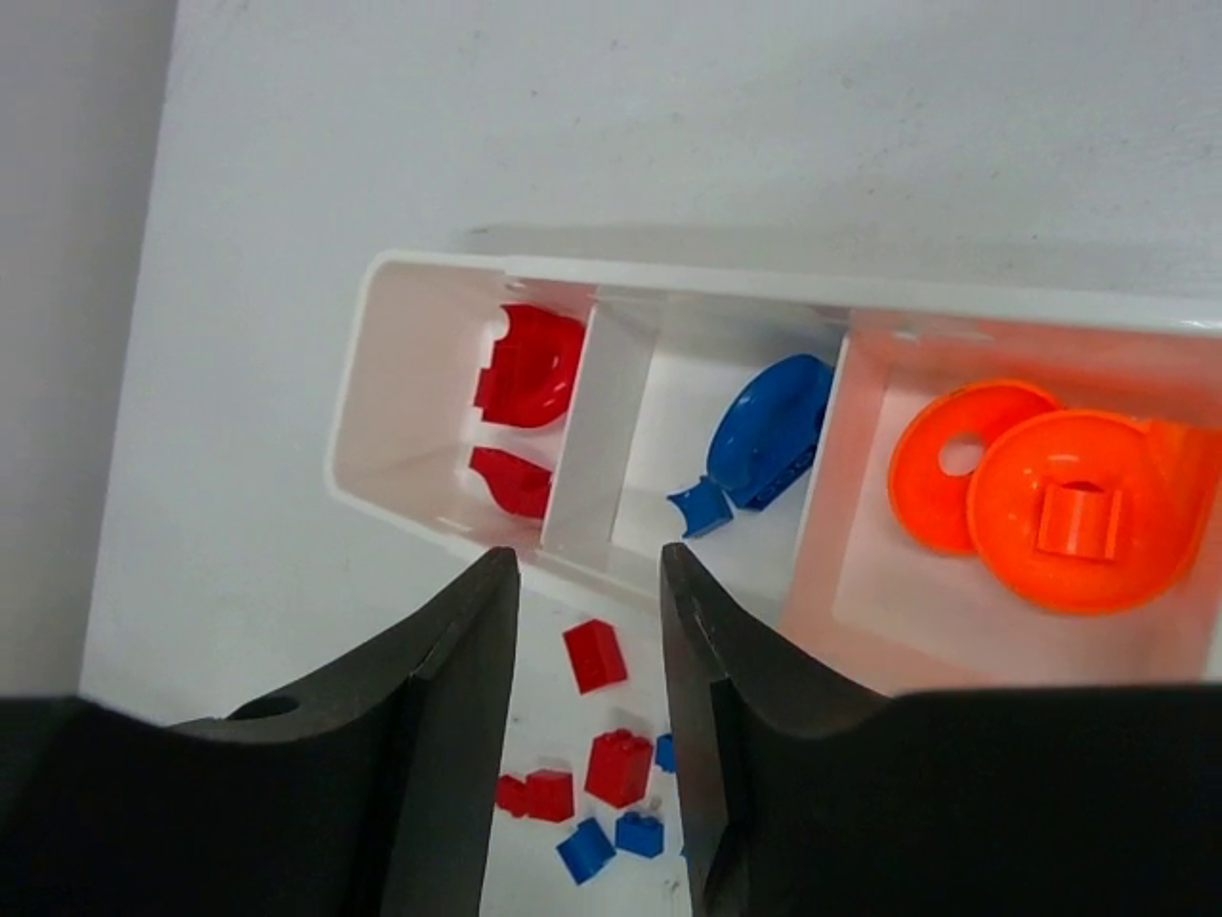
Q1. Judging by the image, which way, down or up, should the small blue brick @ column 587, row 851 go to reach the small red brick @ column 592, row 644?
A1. up

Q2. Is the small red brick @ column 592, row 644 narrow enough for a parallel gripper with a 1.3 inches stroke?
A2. yes

